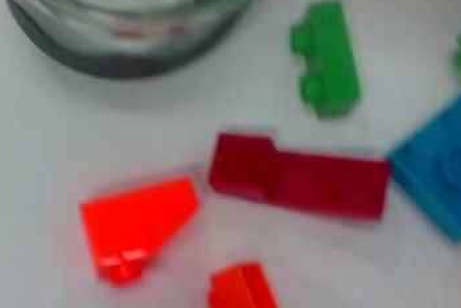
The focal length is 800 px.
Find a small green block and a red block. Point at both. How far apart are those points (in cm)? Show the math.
Small green block: pixel (329, 86), depth ~ 22.8 cm
Red block: pixel (130, 225), depth ~ 21.7 cm
Difference across the image ~ 6.9 cm
Depth difference = 22.8 - 21.7 = 1.1 cm
Distance = sqrt(difference across the image**2 + depth difference**2) = sqrt(6.9**2 + 1.1**2) = 7.0 cm
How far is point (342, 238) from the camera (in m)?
0.227
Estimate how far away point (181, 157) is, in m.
0.232
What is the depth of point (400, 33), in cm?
24.5
